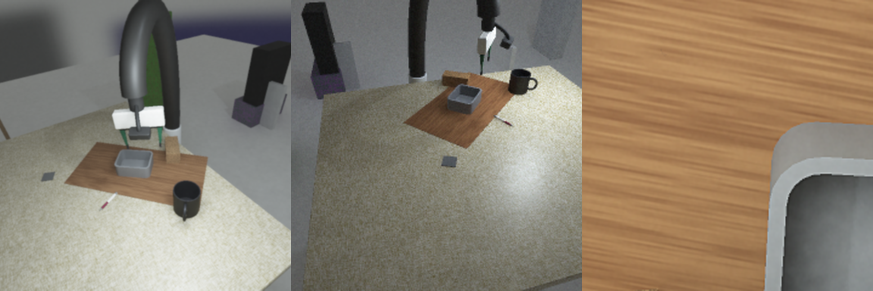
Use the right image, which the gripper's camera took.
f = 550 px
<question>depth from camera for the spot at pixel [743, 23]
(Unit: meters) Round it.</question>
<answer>0.24</answer>
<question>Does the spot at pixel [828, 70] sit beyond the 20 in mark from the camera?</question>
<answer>Nope.</answer>
